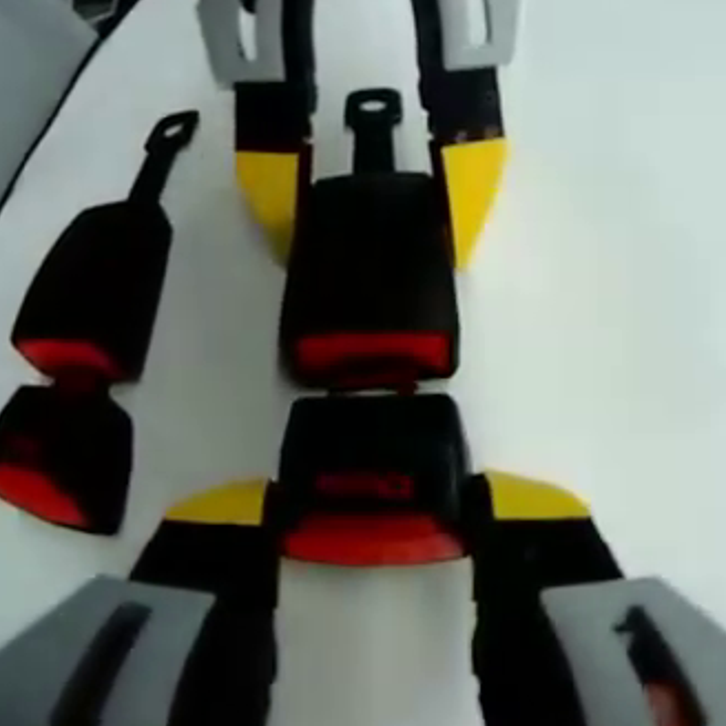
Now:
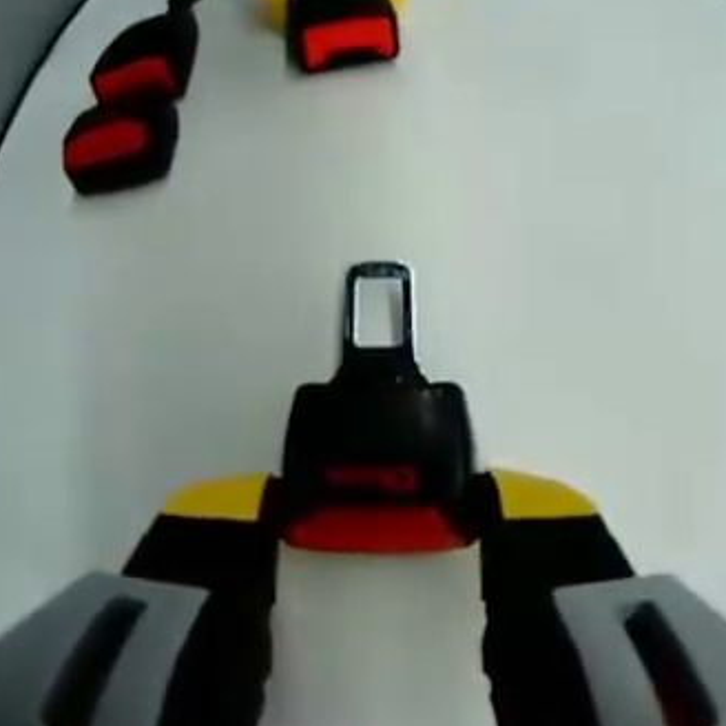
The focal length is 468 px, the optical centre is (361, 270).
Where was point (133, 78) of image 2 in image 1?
[65, 357]
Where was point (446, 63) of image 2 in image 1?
[529, 378]
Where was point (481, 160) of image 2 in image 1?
hidden
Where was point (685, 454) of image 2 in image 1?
out of view
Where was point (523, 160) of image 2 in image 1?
hidden
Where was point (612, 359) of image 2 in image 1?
out of view
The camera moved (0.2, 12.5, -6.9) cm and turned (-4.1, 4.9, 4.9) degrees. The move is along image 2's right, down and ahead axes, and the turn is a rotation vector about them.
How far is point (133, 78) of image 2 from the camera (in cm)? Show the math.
Same point in image 1: (65, 357)
Lens distortion: too large to triangulate
Depth ≈ 19.7 cm
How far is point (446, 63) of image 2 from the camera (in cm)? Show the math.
Same point in image 1: (529, 378)
Lens distortion: too large to triangulate
Depth ≈ 21.6 cm
